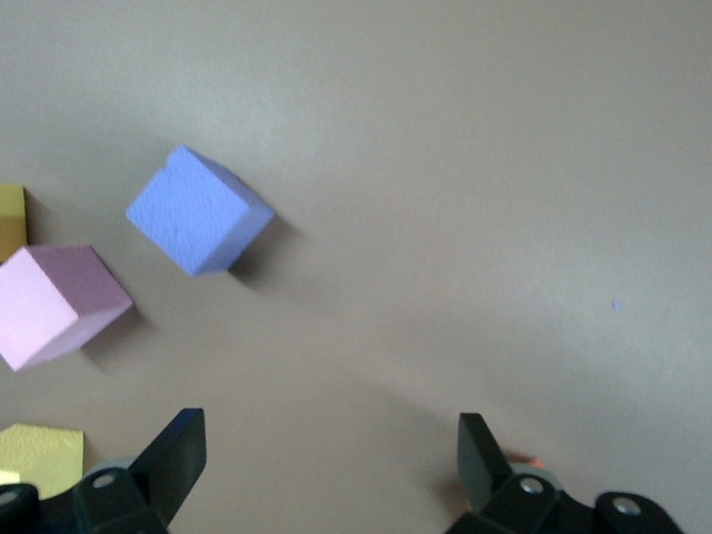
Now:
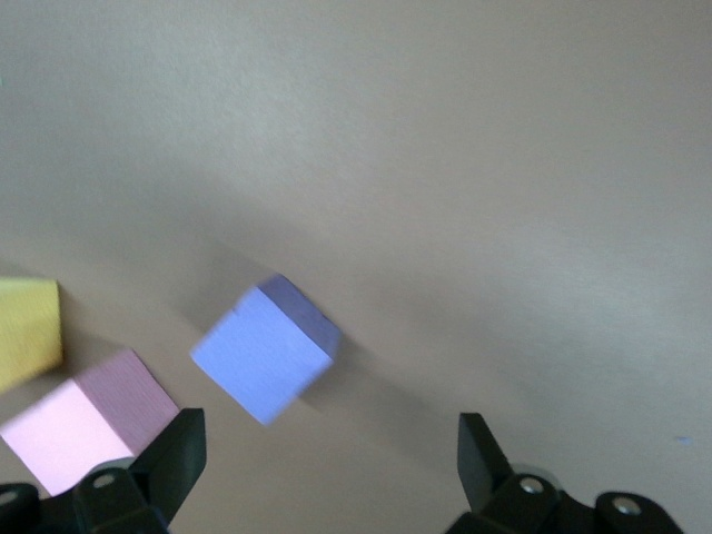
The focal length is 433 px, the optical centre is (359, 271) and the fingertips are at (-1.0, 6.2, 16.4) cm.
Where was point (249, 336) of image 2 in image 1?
[176, 190]
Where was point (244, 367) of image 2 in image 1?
[172, 220]
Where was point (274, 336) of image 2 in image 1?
[197, 187]
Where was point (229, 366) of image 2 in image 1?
[159, 220]
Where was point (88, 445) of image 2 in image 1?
[41, 312]
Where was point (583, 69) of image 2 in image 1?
out of view
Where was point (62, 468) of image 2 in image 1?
[17, 336]
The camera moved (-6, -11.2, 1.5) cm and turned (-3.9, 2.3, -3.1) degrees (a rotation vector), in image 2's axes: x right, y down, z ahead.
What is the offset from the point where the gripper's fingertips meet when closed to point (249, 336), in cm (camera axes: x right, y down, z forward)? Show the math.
Match in image 1: (176, 190)
Lens distortion: small
Without the rotation = (176, 190) rotated by (3.9, -2.3, 3.1) degrees = (158, 147)
Disparity in y = 147 - 336 = -189 px
Pixels from centre = 147 - 271 = -124 px
Depth = (focal length · move down - pixels from centre · move ahead) / disparity = (433 · (-11.2) - (-124) · 1.5) / (-189) = (-4849.6 - (-186)) / (-189) = -4663.6 / (-189) = 24.7 cm
Right of the camera = (x - centre x) · depth / focal length = (249 - 359) · 24.7 / 433 = -6.3 cm
Down from the camera = (y - centre y) · depth / focal length = (336 - 271) · 24.7 / 433 = 3.7 cm
Offset = (right, down, depth) - fingertips = (-6.3, 3.7, 24.7) - (-1.0, 6.2, 16.4) = (-5.3, -2.5, 8.3) cm
Would the fingertips close on that exact spot? no
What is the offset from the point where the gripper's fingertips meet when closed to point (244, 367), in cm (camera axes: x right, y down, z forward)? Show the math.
Match in image 1: (172, 220)
Lens distortion: small
Without the rotation = (172, 220) rotated by (3.9, -2.3, 3.1) degrees = (153, 178)
Disparity in y = 178 - 367 = -189 px
Pixels from centre = 178 - 271 = -93 px
Depth = (focal length · move down - pixels from centre · move ahead) / disparity = (433 · (-11.2) - (-93) · 1.5) / (-189) = (-4849.6 - (-139.5)) / (-189) = -4710.1 / (-189) = 24.9 cm
Right of the camera = (x - centre x) · depth / focal length = (244 - 359) · 24.9 / 433 = -6.6 cm
Down from the camera = (y - centre y) · depth / focal length = (367 - 271) · 24.9 / 433 = 5.5 cm
Offset = (right, down, depth) - fingertips = (-6.6, 5.5, 24.9) - (-1.0, 6.2, 16.4) = (-5.6, -0.7, 8.5) cm
Would the fingertips close on that exact spot? no
